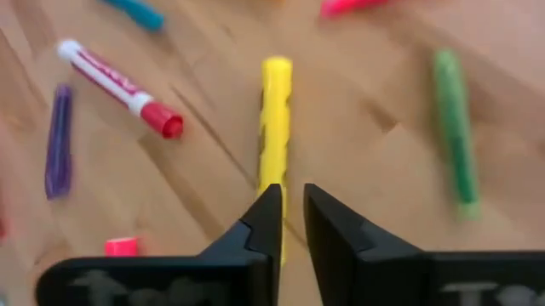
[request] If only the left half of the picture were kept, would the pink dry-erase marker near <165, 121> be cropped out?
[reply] no
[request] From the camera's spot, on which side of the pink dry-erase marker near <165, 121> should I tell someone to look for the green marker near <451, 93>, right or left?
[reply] right
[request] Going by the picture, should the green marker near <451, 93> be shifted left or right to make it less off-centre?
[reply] left
